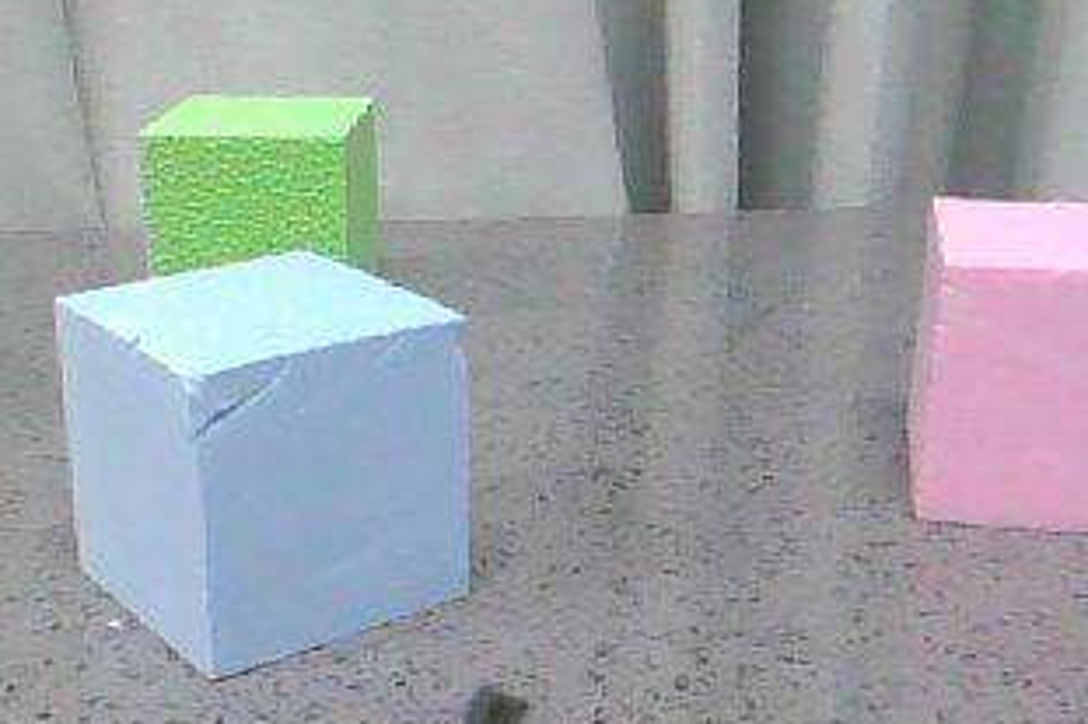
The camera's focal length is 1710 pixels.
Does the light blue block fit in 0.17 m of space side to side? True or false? True
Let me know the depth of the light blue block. Roughly 0.309 m
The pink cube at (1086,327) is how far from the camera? Roughly 0.358 m
